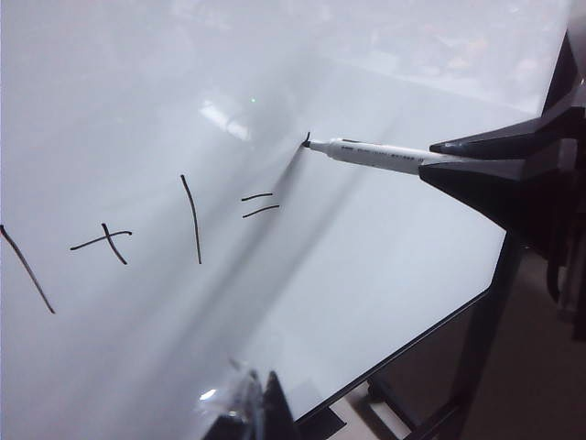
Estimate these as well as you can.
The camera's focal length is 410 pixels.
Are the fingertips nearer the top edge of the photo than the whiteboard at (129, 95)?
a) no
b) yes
a
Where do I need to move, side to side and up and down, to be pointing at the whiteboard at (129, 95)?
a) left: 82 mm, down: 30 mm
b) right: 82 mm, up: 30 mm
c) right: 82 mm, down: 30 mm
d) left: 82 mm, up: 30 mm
d
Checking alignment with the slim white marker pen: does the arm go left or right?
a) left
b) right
b
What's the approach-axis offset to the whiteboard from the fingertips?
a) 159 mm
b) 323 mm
a
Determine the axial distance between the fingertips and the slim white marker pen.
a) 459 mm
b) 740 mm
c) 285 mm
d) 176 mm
d
